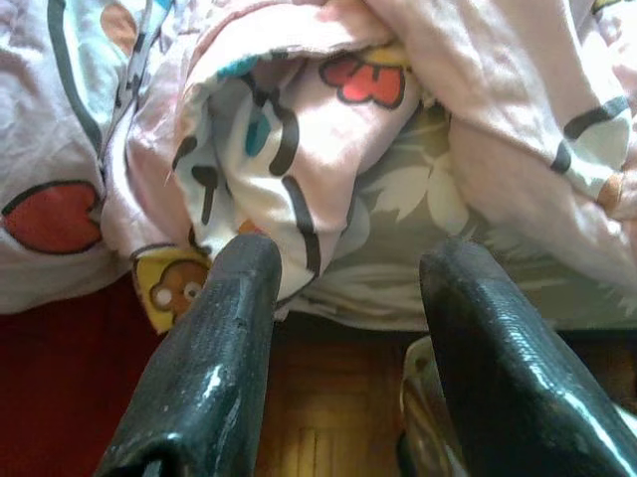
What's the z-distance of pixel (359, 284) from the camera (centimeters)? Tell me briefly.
From the lens, pixel (359, 284) is about 31.2 cm away.
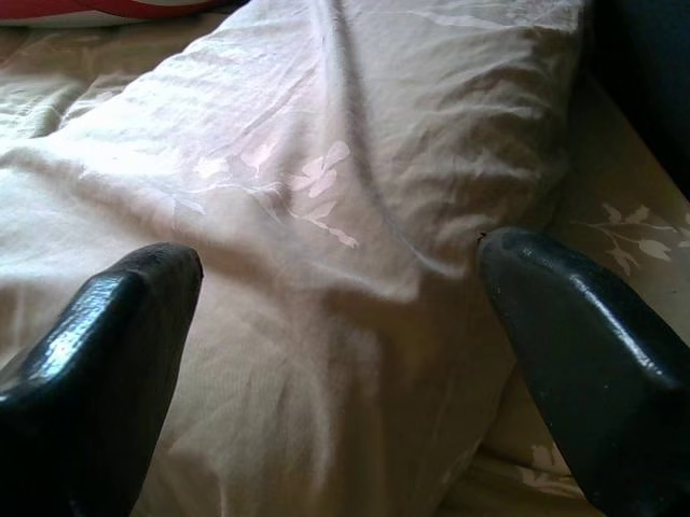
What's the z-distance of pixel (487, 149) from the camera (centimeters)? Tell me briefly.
From the lens, pixel (487, 149) is about 23.4 cm away.
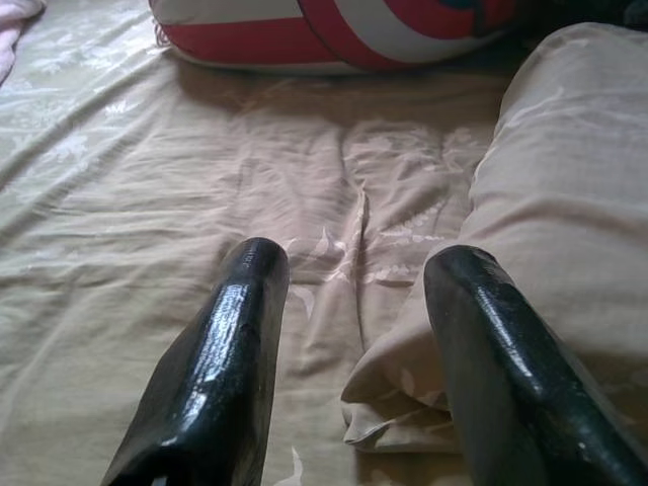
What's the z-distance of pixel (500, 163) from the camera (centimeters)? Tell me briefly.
From the lens, pixel (500, 163) is about 36.6 cm away.
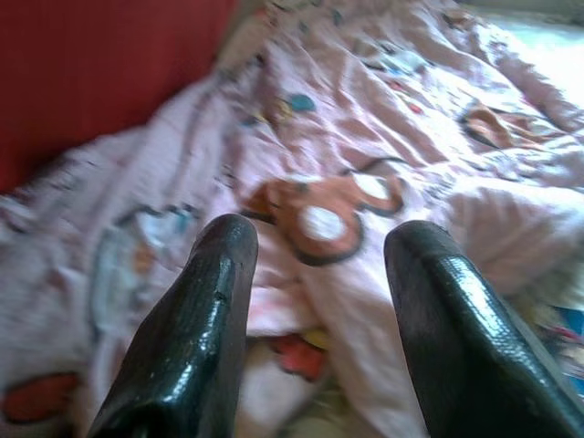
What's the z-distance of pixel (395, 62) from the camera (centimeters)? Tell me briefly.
From the lens, pixel (395, 62) is about 76.9 cm away.
